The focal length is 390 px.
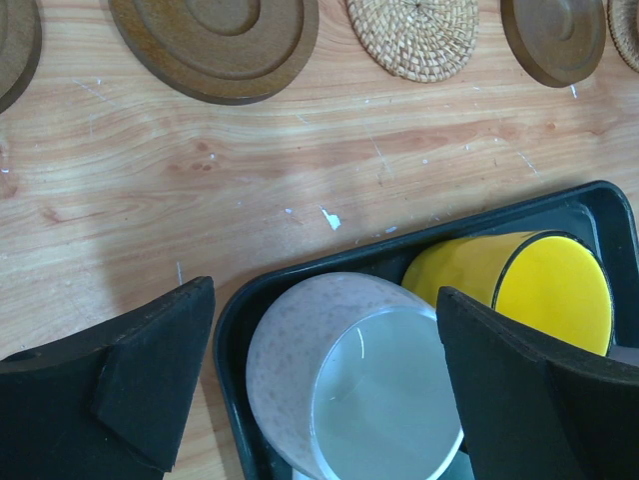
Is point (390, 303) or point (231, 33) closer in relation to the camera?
point (390, 303)

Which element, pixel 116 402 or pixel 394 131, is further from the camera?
pixel 394 131

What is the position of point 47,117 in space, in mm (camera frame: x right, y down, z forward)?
(-130, -59, 180)

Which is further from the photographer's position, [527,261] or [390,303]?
[527,261]

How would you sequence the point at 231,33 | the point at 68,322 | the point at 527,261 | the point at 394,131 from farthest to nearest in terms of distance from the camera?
the point at 394,131 > the point at 527,261 > the point at 231,33 > the point at 68,322

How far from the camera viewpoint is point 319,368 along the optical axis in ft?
0.454

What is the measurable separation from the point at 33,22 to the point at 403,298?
20.3 cm

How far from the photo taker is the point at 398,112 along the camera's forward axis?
257 mm

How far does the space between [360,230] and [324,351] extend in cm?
11.6

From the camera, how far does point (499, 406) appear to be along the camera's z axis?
0.306 ft

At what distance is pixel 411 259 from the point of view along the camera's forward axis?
25.7 cm

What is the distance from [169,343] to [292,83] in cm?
17.3

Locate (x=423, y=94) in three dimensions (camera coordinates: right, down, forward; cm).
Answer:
(6.7, -10.2, 26.5)

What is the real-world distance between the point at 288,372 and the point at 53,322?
11.8 cm

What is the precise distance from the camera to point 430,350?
0.181 meters

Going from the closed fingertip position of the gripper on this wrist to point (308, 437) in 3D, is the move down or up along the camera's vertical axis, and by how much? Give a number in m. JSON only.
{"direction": "down", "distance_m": 0.050}

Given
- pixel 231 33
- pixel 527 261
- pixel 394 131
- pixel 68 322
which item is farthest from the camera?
pixel 394 131

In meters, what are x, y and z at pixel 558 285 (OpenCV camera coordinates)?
(0.136, 0.024, 0.225)

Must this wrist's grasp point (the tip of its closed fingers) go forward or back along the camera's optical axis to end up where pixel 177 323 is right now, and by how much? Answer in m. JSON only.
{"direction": "back", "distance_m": 0.035}

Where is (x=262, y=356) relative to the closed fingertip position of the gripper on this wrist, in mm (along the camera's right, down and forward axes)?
(-26, 29, 15)

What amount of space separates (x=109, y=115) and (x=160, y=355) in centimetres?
14.2

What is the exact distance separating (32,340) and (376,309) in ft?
0.518

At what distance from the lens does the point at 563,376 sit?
6.9cm

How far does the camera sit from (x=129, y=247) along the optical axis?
19.3cm

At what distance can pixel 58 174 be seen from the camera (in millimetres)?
182

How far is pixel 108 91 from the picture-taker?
0.625 feet

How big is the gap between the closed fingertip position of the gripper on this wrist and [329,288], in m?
0.022
